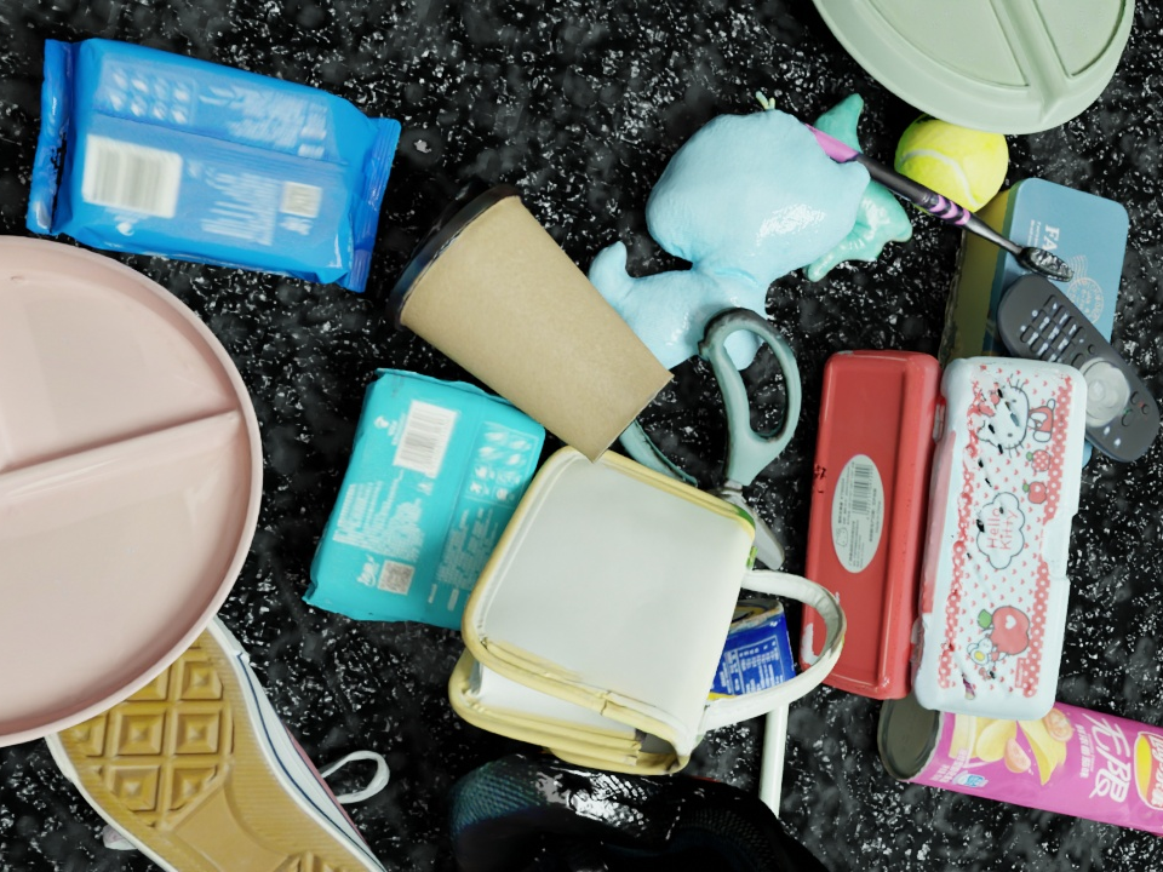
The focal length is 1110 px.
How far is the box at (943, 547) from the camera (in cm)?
63.1
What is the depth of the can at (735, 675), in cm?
61.3
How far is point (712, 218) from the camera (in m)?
0.598
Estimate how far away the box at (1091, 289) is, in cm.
68.9
